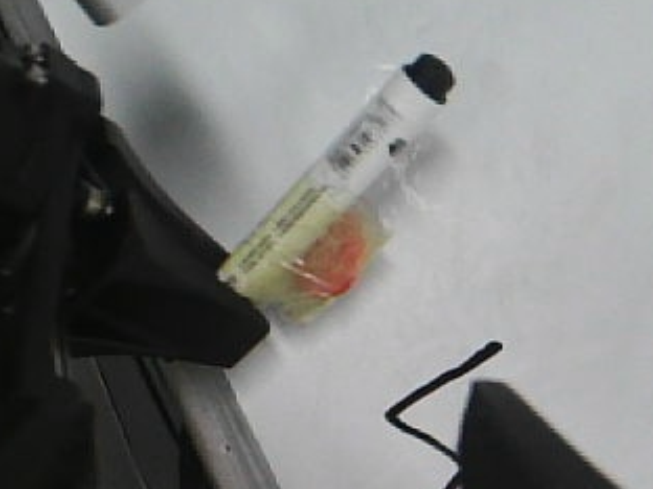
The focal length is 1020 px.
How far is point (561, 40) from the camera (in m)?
0.309
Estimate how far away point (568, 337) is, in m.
0.284
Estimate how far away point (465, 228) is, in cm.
31.0
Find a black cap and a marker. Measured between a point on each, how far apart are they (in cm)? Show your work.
Black cap: at (430, 74), depth: about 32.0 cm
Marker: at (404, 105), depth: about 32.2 cm
Difference across the image: about 1.2 cm
Depth difference = 32.2 - 32.0 = 0.2 cm
Distance = sqrt(difference across the image^2 + depth difference^2) = sqrt(1.2^2 + 0.2^2) = 1.2 cm
